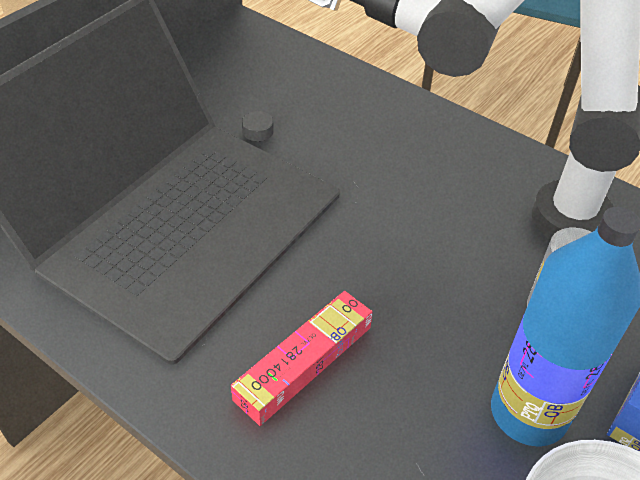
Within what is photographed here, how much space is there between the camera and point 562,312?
2.089 feet

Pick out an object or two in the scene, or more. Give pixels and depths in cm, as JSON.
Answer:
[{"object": "laptop", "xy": [140, 184], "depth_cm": 103.3}, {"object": "bottle", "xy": [569, 331], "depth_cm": 64.5}]

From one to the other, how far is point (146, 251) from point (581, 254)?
0.56m

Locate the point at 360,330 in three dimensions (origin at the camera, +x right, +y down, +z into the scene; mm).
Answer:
(48, 108, 872)

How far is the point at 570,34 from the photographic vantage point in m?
2.57

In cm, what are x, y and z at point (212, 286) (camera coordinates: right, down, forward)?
(-13.4, 5.8, 91.5)

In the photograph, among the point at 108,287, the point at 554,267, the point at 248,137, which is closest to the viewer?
the point at 554,267

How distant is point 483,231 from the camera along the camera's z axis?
100.7 centimetres

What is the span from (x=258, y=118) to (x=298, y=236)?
0.24 m

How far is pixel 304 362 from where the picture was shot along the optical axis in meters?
0.82

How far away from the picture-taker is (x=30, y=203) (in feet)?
3.00

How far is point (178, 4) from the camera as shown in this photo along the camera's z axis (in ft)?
4.13

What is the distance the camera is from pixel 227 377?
2.765 ft

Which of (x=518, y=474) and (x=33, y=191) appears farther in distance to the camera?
(x=33, y=191)

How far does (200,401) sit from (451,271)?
14.29 inches

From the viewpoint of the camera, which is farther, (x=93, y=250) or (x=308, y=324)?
(x=93, y=250)

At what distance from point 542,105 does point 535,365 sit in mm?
1750

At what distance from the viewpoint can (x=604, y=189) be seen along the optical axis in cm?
94.2
